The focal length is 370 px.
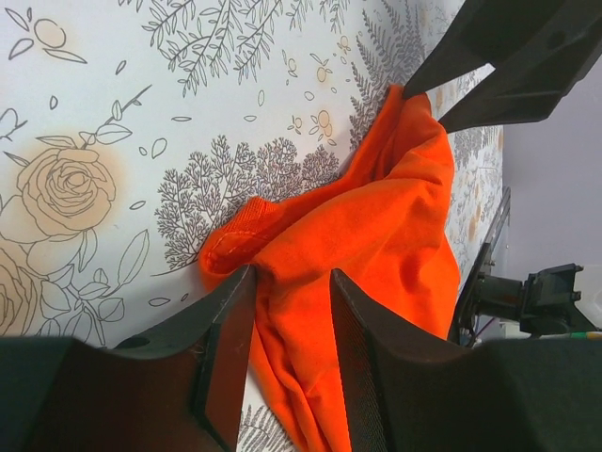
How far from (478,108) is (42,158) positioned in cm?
24.4

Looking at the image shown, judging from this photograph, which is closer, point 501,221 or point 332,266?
point 332,266

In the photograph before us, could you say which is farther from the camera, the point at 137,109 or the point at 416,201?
the point at 416,201

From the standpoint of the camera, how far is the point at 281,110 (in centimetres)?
18.3

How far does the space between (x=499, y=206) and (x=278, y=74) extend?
0.648 metres

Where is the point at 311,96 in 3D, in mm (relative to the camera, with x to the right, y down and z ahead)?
(10, -72, 201)

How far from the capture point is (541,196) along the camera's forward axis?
28.45 inches

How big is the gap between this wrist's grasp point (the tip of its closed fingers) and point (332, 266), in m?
0.024

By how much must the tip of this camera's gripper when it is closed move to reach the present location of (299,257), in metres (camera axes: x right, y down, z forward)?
(0.004, -0.006, 0.003)

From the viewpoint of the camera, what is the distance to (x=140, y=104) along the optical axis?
4.93 inches

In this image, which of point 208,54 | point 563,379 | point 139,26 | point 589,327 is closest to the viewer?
point 563,379

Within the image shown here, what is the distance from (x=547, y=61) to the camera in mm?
227

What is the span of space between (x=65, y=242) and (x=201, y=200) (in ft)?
0.173

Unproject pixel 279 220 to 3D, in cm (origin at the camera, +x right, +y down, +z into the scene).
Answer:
(-0.6, -0.4, 17.2)

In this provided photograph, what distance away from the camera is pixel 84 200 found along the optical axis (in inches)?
4.49

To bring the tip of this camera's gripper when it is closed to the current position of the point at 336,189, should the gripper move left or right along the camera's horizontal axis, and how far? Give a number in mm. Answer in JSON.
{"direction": "right", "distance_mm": 26}

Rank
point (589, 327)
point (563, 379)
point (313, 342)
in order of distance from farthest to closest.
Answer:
point (589, 327), point (313, 342), point (563, 379)

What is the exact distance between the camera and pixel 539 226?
2.484 feet

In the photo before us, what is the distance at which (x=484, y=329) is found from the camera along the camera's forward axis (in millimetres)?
623

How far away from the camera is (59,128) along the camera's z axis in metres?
0.107

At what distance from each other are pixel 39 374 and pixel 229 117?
0.139 metres

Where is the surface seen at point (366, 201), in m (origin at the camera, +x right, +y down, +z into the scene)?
(0.035, -0.013, 0.176)

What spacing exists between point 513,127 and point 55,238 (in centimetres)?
75.9

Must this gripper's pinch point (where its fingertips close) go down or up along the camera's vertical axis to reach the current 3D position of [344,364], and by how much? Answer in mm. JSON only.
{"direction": "down", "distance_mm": 20}

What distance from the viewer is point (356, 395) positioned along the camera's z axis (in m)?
0.083

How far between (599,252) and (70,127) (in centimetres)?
90.6

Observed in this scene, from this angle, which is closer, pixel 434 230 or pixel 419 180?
pixel 419 180
